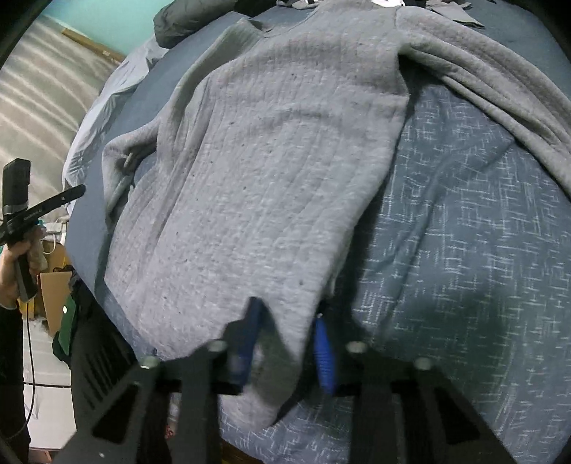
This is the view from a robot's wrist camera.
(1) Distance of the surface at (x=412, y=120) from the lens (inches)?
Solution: 5.7 inches
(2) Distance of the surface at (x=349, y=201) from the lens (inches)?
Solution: 5.2 inches
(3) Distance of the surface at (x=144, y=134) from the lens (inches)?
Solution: 12.2 inches
